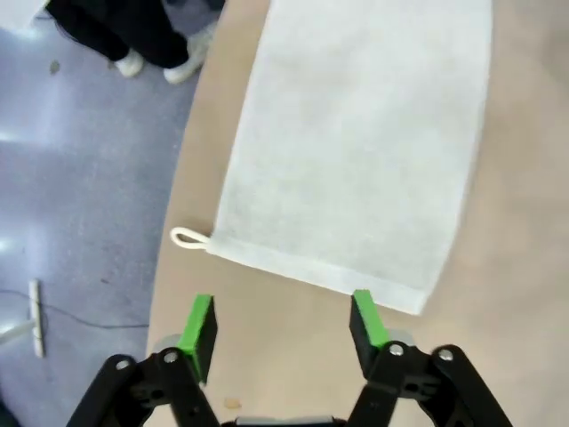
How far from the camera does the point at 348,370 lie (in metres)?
0.279

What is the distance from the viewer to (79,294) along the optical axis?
1.333m

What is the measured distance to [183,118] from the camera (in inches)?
46.26

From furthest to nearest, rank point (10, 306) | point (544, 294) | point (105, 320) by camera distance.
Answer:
1. point (10, 306)
2. point (105, 320)
3. point (544, 294)

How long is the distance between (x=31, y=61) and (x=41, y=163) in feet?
2.073

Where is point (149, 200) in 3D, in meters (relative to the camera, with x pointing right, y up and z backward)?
(-0.540, 0.077, -1.229)

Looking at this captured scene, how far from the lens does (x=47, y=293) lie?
1366mm

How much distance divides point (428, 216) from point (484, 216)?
0.184 feet

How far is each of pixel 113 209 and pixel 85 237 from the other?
8.63 inches

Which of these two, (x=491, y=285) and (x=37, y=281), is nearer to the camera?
(x=491, y=285)

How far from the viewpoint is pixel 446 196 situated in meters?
0.251

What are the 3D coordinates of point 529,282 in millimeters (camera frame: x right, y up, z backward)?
(242, -62, -249)

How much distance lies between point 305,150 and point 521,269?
23.6 cm

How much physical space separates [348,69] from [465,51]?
0.115m

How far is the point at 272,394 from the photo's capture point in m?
0.290

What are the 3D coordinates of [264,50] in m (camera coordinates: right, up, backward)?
(-0.017, 0.148, -0.256)

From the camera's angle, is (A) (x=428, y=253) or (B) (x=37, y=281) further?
(B) (x=37, y=281)

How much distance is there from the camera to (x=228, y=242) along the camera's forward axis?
0.913 ft

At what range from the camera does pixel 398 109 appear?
0.248m

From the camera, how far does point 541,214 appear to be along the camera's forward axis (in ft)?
0.789

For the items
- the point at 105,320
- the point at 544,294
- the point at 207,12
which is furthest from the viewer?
the point at 105,320

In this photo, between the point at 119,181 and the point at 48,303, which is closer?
the point at 119,181

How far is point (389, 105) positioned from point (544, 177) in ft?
0.564
